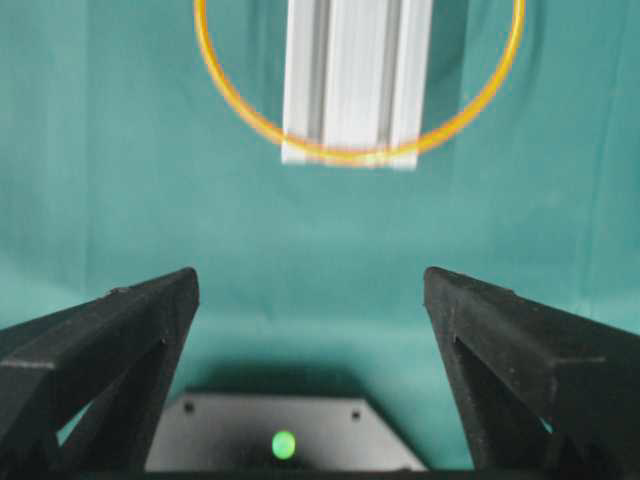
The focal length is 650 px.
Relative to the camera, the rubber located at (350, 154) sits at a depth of 12.0 inches.
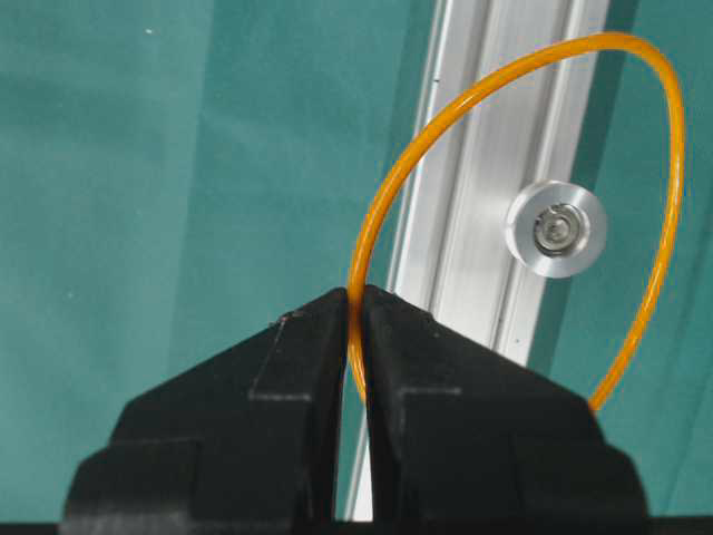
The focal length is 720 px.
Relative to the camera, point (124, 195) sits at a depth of 11.9 inches.
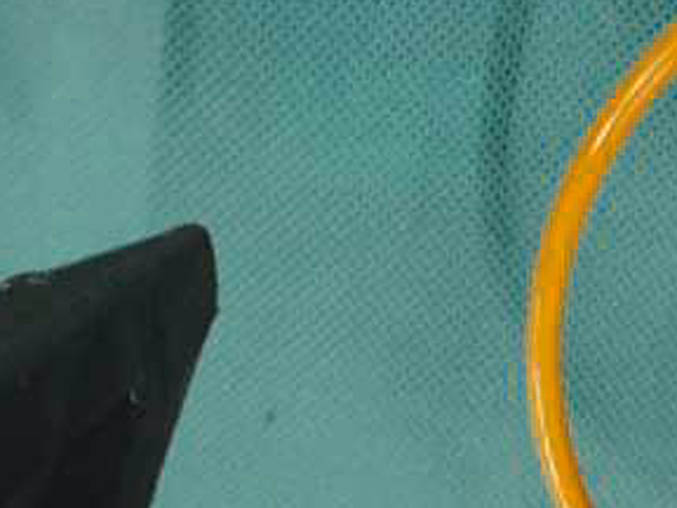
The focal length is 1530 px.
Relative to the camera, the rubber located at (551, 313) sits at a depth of 7.6 inches.
